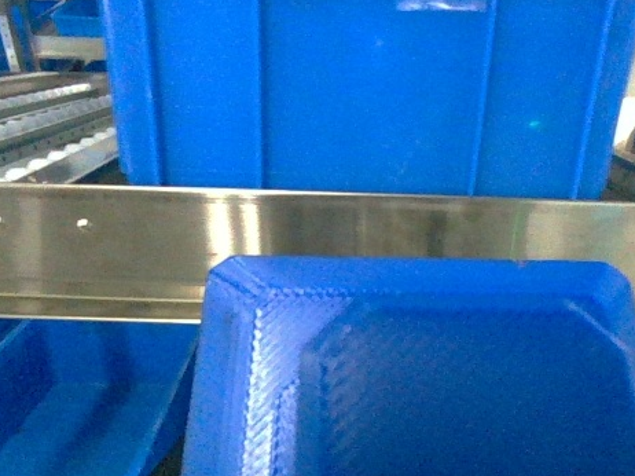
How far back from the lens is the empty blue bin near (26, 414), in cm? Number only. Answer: 98.5
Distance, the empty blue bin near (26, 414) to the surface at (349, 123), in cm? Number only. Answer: 91.6
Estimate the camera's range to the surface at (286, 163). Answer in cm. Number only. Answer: 35.6
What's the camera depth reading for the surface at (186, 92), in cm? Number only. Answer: 34.5
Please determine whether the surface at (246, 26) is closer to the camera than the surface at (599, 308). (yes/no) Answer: no
